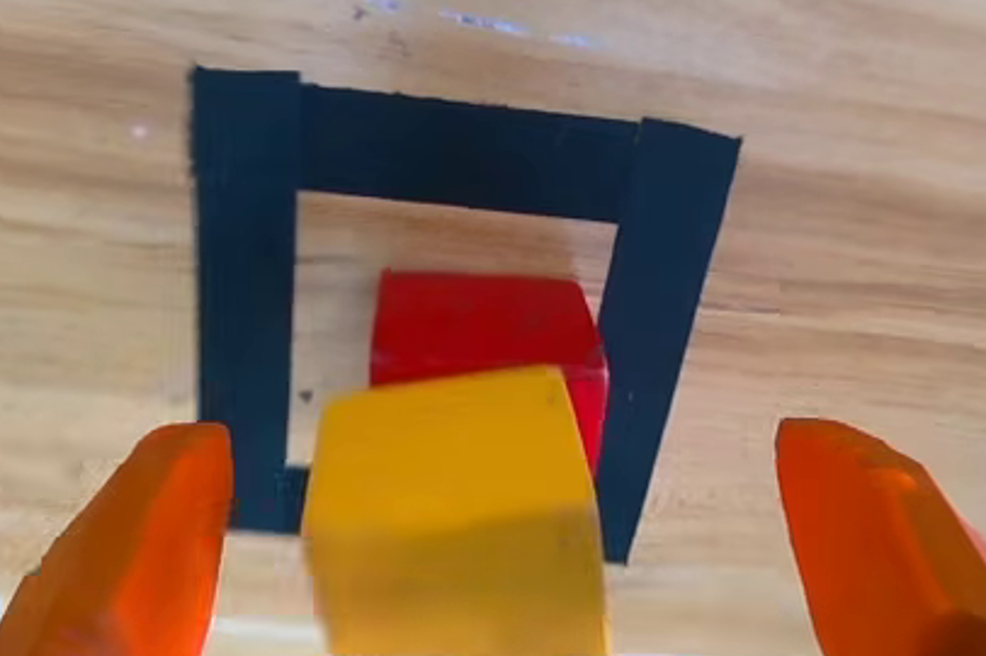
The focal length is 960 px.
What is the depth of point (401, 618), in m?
0.129
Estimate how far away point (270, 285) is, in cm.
19.1
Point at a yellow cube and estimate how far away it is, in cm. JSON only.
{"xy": [455, 550], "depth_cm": 12.5}
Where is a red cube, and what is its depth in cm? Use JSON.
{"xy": [445, 321], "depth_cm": 17.0}
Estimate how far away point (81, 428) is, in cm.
20.6
